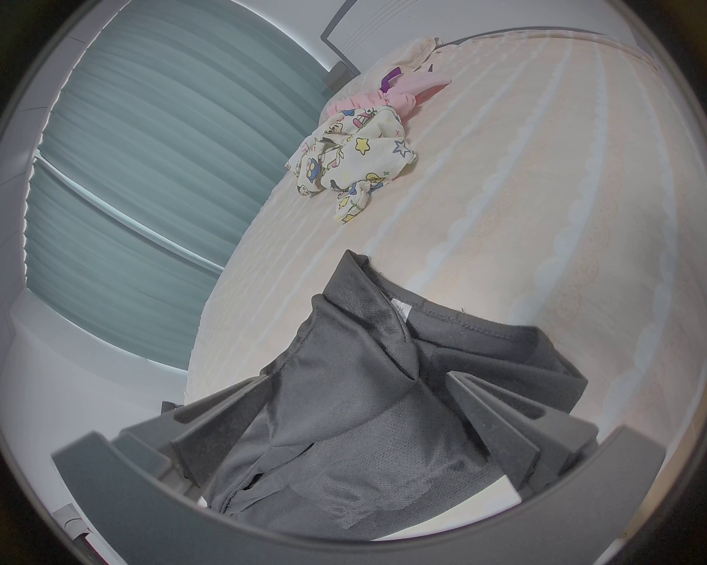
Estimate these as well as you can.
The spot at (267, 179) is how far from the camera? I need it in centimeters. Roughly 130.0 centimeters.
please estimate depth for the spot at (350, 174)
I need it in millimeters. Roughly 246 millimeters.
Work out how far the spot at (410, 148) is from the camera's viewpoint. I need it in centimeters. Roughly 20.4 centimeters.
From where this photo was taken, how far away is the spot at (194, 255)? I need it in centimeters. Roughly 131.0 centimeters.
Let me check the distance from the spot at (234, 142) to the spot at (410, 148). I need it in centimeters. Roughly 150.9 centimeters.
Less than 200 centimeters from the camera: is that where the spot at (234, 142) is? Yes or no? Yes.
